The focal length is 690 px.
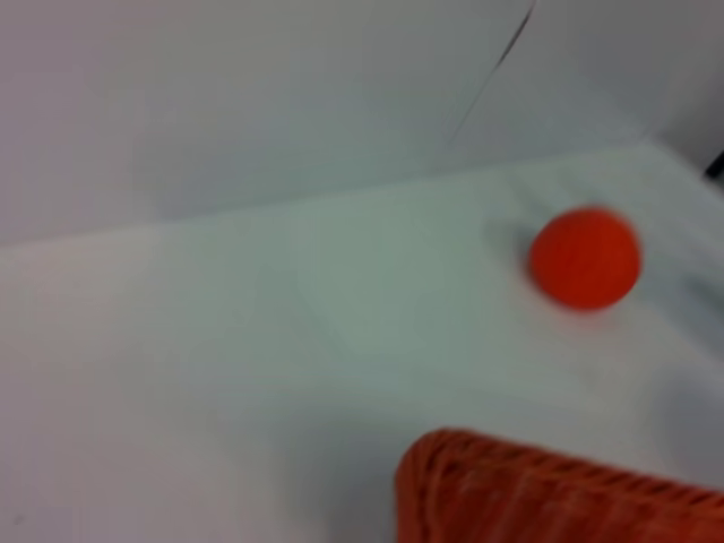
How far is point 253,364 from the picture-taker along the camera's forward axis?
42.2cm

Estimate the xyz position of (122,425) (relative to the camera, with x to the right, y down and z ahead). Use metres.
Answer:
(-0.120, 0.078, 0.359)

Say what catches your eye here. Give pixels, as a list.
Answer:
- basket [543,498]

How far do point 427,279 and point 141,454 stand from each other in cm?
27.5

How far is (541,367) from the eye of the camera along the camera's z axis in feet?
1.73

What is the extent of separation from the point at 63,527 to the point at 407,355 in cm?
24.3

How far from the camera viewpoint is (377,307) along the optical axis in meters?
0.51

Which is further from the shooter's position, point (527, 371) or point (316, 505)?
point (527, 371)

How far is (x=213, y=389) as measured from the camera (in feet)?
1.30

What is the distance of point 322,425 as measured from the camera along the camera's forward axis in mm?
406

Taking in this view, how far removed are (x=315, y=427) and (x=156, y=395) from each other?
0.09 metres

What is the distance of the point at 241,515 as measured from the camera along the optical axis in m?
0.35

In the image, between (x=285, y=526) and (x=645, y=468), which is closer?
(x=285, y=526)

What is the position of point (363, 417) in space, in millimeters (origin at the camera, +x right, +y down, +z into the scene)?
(6, 88, 422)

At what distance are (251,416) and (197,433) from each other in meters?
0.03

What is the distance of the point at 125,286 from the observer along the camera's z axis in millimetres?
431

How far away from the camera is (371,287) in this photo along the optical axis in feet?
1.71
